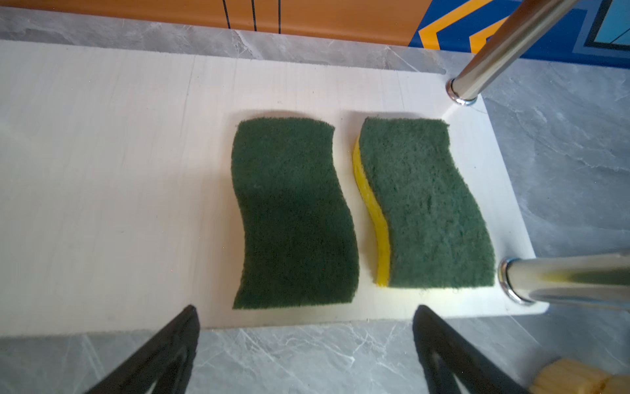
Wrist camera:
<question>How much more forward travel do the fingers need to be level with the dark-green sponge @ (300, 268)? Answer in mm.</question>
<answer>Approximately 30 mm</answer>
